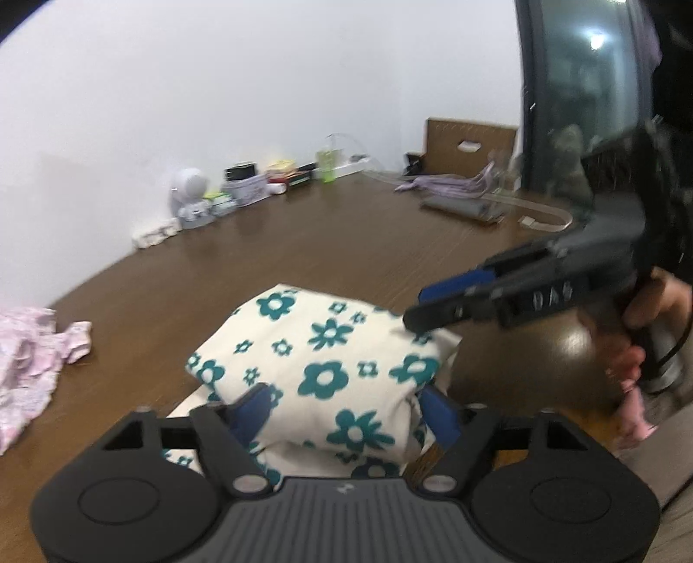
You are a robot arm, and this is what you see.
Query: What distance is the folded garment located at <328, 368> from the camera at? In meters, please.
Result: approximately 0.188 m
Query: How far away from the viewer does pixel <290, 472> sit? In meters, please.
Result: approximately 0.181 m
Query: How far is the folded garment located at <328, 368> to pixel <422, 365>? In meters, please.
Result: approximately 0.055 m
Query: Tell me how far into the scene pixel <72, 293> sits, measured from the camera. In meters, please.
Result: approximately 0.449 m
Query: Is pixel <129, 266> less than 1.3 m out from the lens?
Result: yes
